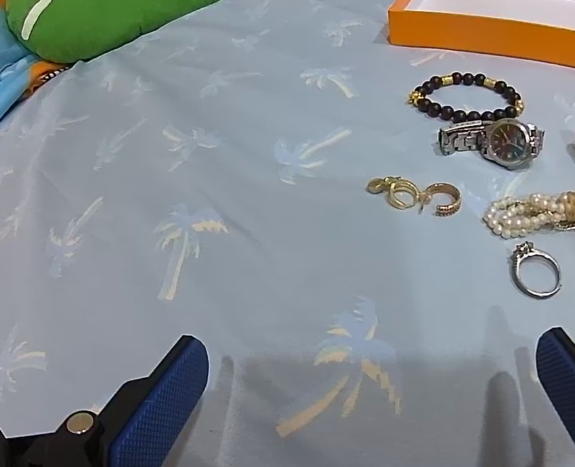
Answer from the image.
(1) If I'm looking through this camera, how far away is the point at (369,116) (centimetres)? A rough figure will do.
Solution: 23 cm
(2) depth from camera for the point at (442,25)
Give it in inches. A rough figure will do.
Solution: 10 in
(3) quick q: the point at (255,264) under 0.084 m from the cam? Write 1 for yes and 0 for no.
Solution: 0
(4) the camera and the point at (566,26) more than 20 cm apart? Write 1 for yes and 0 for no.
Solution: 1
